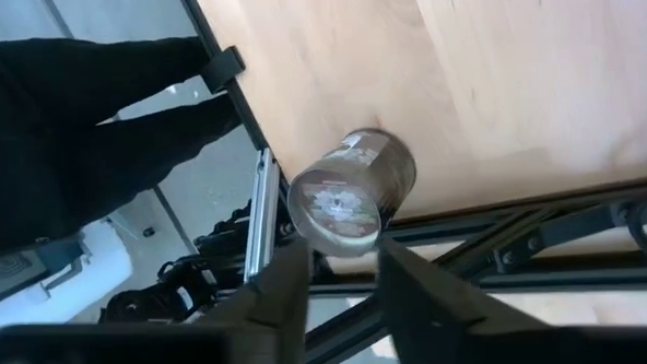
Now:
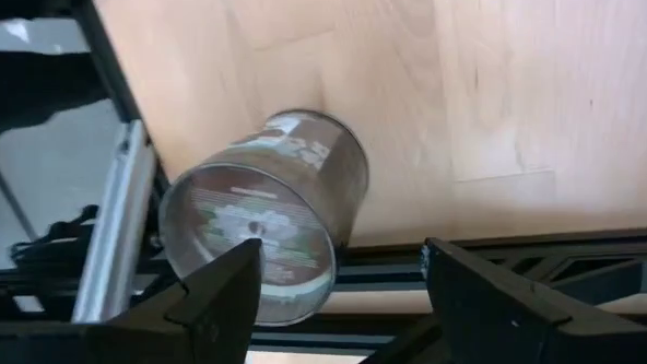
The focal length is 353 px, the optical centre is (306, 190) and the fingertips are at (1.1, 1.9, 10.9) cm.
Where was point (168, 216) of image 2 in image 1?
[291, 202]
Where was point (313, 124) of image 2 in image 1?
[368, 137]
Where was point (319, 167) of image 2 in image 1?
[369, 164]
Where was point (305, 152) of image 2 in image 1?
[361, 156]
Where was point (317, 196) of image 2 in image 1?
[365, 181]
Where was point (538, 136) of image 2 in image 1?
[526, 124]
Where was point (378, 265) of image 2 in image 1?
[427, 225]
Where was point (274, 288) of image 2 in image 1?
[355, 239]
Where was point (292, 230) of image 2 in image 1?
[357, 201]
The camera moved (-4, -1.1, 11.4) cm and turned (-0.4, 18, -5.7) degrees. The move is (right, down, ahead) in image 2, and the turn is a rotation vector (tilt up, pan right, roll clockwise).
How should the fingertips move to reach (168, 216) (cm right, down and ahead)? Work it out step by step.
Same point in image 1: (291, 202)
Lens distortion: small, but there's too little parallax to triangulate reliably
Depth by eye ≈ 14.6 cm
Right of the camera = (x − centre x) × depth / focal length = (168 − 306) × 14.6 / 353 = -5.7 cm
Down from the camera = (y − centre y) × depth / focal length = (216 − 190) × 14.6 / 353 = 1.1 cm
Offset = (right, down, depth) − fingertips = (-5.7, 1.1, 14.6) − (1.1, 1.9, 10.9) = (-6.8, -0.8, 3.7) cm
Between the fingers? no
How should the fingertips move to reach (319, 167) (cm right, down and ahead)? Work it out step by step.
Same point in image 1: (369, 164)
Lens distortion: small
With the camera's turn undone = (369, 164) rotated by (0.4, -18, 5.7) degrees = (260, 163)
Shift in x = 260 − 319 = -59 px
Pixels from centre = 260 − 306 = -46 px
Depth = (focal length × move right − pixels from centre × move ahead) / shift = (353 × (-4) − (-46) × 11.4) / (-59) = (-1412 − (-524.4)) / (-59) = -887.6 / (-59) = 15.0 cm
Right of the camera = (x − centre x) × depth / focal length = (319 − 306) × 15.0 / 353 = 0.6 cm
Down from the camera = (y − centre y) × depth / focal length = (167 − 190) × 15.0 / 353 = -1.0 cm
Offset = (right, down, depth) − fingertips = (0.6, -1.0, 15.0) − (1.1, 1.9, 10.9) = (-0.5, -2.9, 4.1) cm
Between the fingers? no
